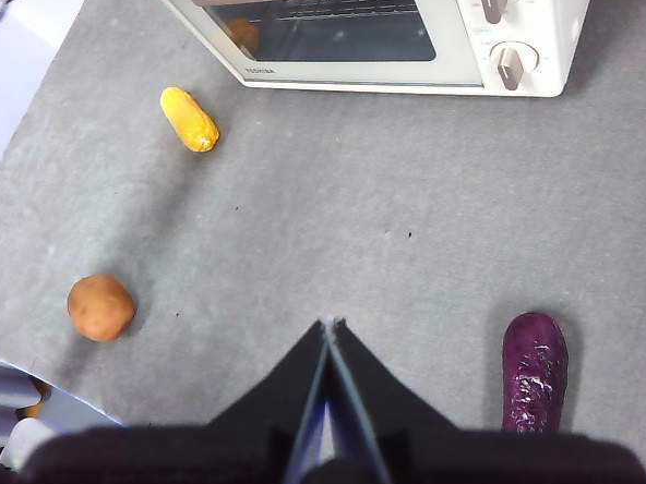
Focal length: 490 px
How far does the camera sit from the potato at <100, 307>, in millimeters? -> 546 millimeters
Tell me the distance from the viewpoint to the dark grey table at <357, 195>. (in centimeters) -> 50.5 centimeters
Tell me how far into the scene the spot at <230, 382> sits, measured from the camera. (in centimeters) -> 49.5 centimeters
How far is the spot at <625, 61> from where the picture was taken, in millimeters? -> 429 millimeters
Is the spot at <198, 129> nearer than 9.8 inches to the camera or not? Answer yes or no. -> no
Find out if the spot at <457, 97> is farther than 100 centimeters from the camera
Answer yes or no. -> no
